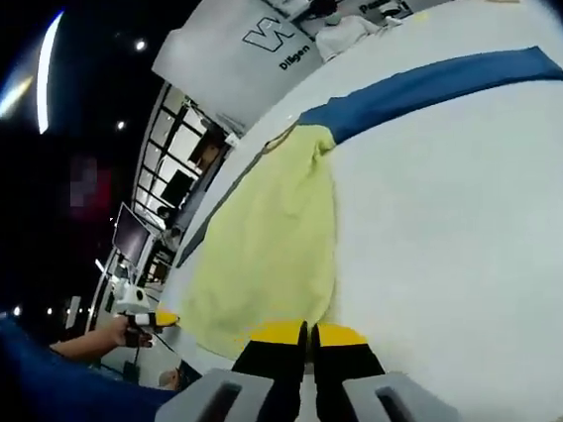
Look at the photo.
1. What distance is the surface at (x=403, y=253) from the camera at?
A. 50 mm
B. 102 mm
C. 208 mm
B. 102 mm
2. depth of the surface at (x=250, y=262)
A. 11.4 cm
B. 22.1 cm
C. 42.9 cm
B. 22.1 cm
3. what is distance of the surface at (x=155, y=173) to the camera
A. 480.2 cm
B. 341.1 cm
A. 480.2 cm
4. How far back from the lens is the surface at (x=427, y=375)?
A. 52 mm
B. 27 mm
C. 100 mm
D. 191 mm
A. 52 mm
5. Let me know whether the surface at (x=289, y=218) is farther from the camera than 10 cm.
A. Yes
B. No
A. Yes
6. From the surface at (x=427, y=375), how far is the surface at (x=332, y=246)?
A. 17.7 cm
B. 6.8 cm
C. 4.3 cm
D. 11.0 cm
D. 11.0 cm
